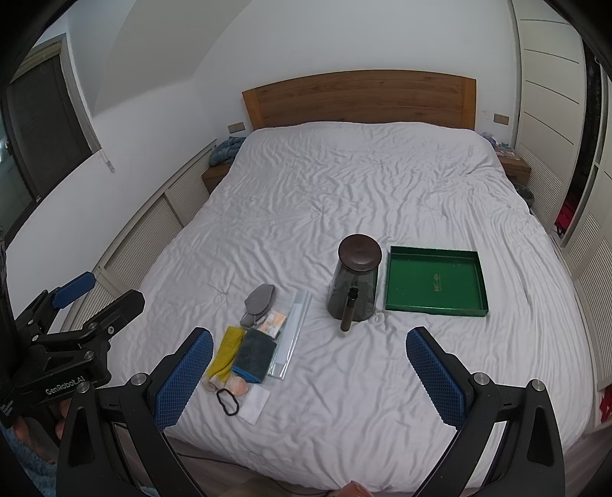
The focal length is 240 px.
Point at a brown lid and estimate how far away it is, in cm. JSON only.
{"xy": [360, 252], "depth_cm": 45.1}
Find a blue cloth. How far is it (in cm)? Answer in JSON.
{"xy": [224, 152], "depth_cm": 179.9}
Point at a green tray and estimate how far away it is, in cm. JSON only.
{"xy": [425, 280], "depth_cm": 61.8}
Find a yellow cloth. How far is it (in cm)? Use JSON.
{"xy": [220, 368], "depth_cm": 53.2}
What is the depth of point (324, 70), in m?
1.312
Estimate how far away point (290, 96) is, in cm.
149.5
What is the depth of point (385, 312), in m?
0.580
